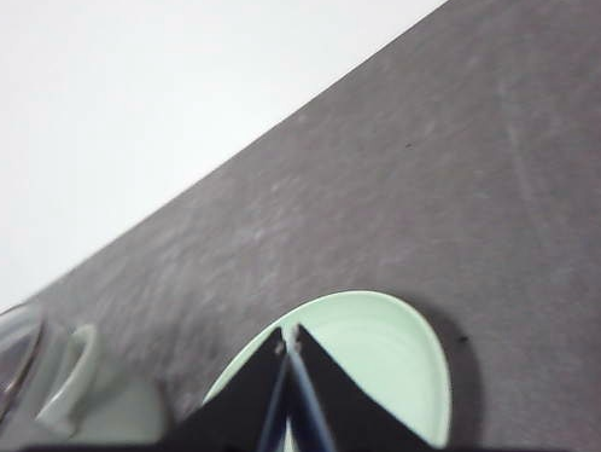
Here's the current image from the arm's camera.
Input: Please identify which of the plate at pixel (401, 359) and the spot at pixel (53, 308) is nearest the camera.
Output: The plate at pixel (401, 359).
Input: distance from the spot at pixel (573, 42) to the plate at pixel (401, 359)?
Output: Roughly 31.6 centimetres.
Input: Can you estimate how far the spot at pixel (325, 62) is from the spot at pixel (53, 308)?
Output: Roughly 59.5 centimetres.
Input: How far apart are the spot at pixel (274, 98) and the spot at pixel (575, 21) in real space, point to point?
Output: Roughly 42.4 centimetres.
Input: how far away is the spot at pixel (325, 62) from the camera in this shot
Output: Roughly 77.3 centimetres.
